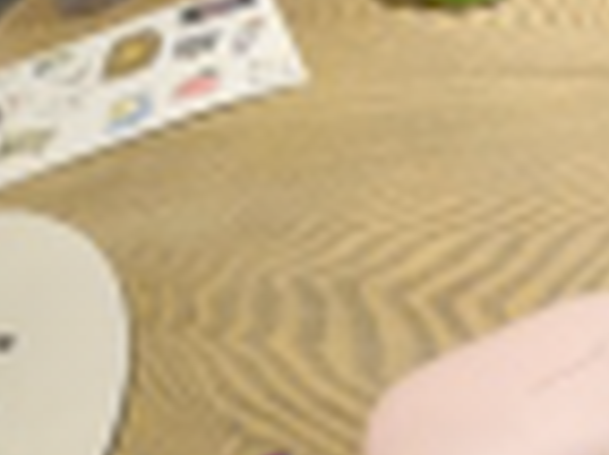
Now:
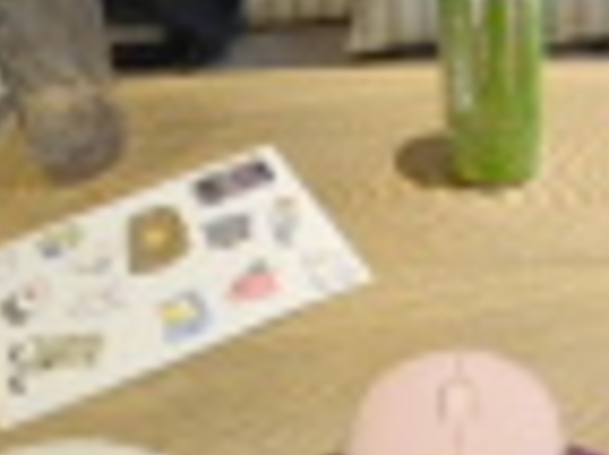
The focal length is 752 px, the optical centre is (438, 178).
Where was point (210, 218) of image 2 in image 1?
[184, 36]
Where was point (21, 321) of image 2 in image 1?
out of view
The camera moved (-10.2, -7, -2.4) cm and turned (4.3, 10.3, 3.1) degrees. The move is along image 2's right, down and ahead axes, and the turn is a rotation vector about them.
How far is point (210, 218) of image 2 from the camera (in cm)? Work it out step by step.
Same point in image 1: (184, 36)
Lens distortion: too large to triangulate
Depth ≈ 43.9 cm
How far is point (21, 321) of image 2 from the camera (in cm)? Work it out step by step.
Same point in image 1: out of view, so can't triangulate
Depth ≈ 37.2 cm
